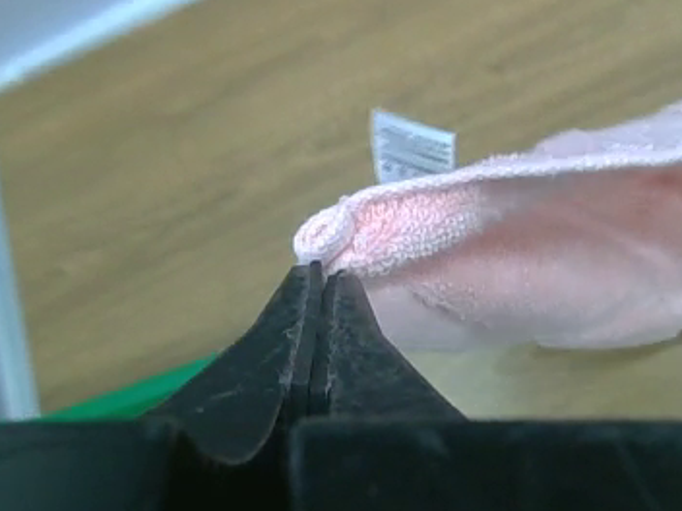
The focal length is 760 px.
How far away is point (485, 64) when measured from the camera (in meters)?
0.46

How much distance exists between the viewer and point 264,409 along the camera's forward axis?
82 mm

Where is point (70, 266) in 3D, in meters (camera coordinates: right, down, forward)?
(-0.183, 0.007, 0.518)

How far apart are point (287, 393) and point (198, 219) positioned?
422mm

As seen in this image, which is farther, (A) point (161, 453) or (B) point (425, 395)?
(B) point (425, 395)

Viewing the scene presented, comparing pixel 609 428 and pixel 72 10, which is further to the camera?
pixel 72 10

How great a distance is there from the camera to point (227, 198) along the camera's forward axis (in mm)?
495

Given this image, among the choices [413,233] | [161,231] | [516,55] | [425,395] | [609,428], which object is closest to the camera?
[609,428]

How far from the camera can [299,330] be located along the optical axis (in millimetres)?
109

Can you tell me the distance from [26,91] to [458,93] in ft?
1.05

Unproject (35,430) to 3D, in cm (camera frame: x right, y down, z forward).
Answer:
(-1.4, 0.8, 3.5)

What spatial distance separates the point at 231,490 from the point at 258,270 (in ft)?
1.43

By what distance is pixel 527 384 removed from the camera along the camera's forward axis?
1.396 feet

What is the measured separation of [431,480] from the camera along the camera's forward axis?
33mm

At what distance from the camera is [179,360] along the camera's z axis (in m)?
0.48

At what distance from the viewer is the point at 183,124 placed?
513mm

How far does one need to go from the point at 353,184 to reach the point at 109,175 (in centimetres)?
17.5
